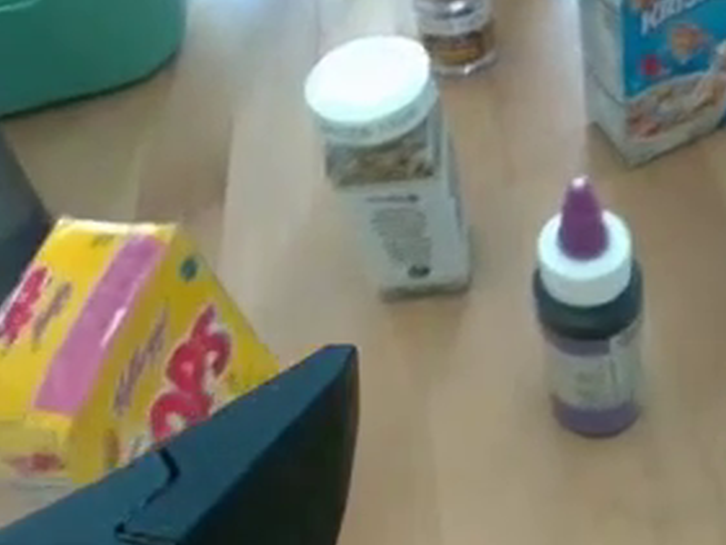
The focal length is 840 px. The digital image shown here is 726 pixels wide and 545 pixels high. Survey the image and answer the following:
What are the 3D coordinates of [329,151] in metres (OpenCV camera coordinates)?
(-0.011, -0.044, 0.304)

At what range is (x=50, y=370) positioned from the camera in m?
0.226

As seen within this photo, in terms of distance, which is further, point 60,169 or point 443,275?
point 60,169

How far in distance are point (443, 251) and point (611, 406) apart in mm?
94

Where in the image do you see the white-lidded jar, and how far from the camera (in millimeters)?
[386,166], 302 millimeters

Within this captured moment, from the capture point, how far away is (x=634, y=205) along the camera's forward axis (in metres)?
0.369

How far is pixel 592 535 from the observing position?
0.285 meters

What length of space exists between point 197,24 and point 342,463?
0.489 m

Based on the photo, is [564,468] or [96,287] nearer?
[96,287]

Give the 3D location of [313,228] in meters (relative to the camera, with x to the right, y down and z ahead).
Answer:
(-0.022, -0.021, 0.409)

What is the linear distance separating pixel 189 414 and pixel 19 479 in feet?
0.165

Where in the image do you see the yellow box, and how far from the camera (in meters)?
(99, 347), 0.231 meters

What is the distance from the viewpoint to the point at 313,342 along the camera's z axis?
14.46 inches

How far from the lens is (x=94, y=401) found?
0.751 feet

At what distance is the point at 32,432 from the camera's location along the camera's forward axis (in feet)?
0.724

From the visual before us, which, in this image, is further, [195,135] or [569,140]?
[195,135]

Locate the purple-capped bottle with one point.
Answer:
[590,313]

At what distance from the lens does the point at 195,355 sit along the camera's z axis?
10.61 inches

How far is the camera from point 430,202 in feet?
1.037

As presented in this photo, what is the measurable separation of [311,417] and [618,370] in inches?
8.06
